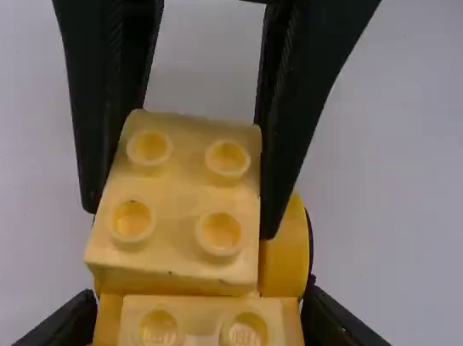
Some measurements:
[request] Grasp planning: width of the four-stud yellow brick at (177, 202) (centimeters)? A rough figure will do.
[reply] 3 centimeters
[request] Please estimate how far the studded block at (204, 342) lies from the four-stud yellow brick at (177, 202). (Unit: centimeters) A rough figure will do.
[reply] 3 centimeters
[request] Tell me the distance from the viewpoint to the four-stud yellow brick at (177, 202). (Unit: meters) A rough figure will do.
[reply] 0.07 meters
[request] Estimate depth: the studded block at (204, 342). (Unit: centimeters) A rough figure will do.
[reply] 6 centimeters
